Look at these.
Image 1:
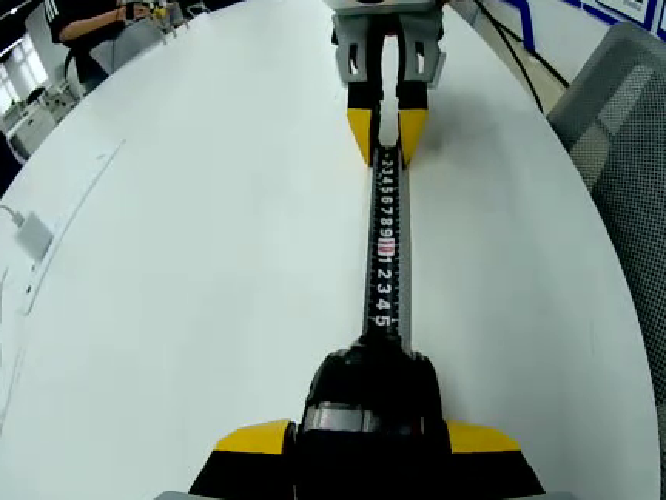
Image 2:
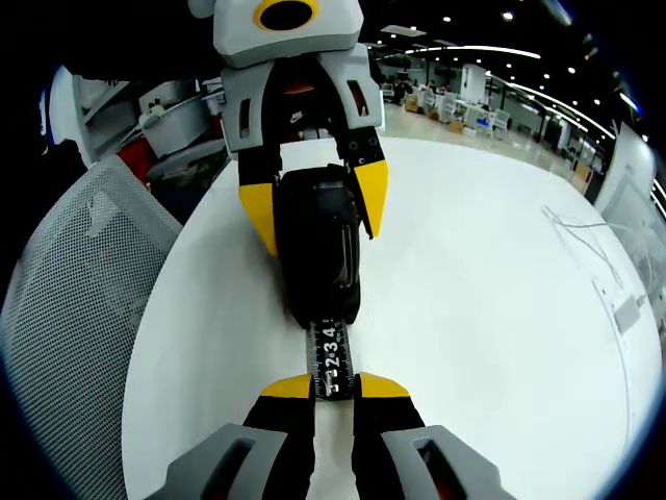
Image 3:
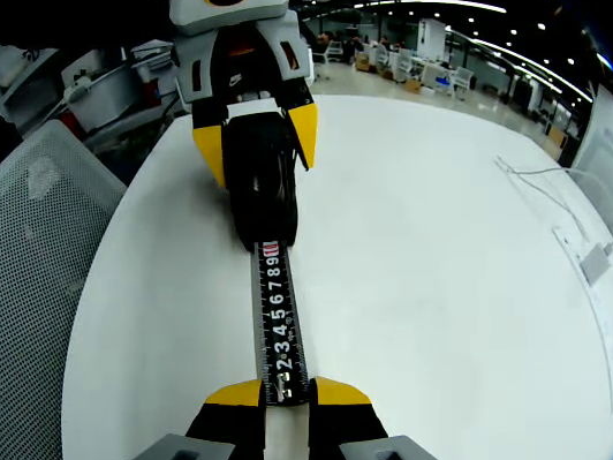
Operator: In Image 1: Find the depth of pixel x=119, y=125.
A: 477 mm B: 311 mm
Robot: A
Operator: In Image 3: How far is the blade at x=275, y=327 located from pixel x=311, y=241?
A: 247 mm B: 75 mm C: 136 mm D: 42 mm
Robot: B
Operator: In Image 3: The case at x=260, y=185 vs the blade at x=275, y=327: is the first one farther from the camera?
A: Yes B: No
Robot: A
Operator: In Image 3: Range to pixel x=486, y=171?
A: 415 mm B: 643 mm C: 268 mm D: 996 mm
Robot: C
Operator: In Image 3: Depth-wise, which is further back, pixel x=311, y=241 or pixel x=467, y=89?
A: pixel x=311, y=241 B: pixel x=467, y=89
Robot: B
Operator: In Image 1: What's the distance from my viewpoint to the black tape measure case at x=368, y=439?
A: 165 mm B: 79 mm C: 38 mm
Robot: B
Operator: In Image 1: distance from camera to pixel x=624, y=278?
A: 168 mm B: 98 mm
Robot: A
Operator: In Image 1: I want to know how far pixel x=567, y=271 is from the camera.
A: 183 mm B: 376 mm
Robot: A
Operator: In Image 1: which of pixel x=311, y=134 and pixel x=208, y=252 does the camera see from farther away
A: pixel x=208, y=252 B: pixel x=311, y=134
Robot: B
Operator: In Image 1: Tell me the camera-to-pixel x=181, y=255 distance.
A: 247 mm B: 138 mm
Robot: A
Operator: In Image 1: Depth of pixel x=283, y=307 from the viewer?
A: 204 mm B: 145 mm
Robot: A
